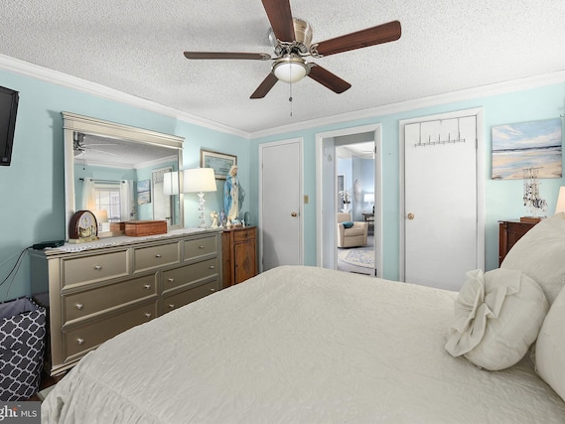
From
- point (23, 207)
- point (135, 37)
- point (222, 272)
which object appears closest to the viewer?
point (135, 37)

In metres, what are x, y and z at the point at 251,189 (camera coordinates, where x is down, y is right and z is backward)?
(-0.38, -0.50, -4.42)

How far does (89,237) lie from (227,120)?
2.19 meters

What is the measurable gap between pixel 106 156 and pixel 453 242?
370 cm

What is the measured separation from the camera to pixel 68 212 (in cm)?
236

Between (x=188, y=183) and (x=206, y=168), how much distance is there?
0.34 m

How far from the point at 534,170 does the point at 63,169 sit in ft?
14.4

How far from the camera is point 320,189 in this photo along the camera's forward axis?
374cm

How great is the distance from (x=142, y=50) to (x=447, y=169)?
3.09 m

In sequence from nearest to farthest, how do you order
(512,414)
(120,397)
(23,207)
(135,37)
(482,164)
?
(512,414) → (120,397) → (135,37) → (23,207) → (482,164)

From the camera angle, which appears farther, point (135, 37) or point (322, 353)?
point (135, 37)

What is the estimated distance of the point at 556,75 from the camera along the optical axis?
2335 millimetres

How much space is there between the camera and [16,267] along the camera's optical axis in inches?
85.7

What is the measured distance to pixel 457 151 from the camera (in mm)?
2822

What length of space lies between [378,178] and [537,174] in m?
1.49

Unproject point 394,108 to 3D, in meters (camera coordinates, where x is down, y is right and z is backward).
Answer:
(-1.24, 1.35, -3.13)

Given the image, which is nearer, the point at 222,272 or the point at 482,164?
the point at 482,164

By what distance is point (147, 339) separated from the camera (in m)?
1.07

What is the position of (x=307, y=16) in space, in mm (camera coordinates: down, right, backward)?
(-1214, 158, -1639)

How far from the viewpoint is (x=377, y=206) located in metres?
3.30

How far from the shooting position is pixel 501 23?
1.67 m

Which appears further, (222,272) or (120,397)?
(222,272)

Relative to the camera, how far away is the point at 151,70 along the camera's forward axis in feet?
7.61
